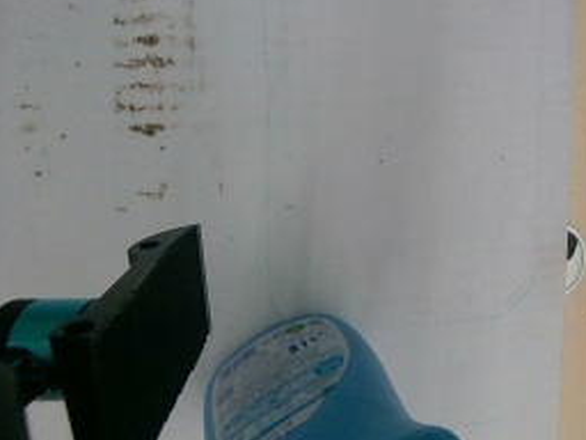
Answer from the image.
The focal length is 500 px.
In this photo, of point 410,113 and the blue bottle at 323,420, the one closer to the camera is the blue bottle at 323,420.
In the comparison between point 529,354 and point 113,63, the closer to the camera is point 113,63.
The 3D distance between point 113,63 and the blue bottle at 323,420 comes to 8 inches.
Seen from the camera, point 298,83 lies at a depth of 11 inches.
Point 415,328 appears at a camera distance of 12 inches.
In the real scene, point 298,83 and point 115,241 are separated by 5 inches, point to point.
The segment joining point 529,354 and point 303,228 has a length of 7 inches.
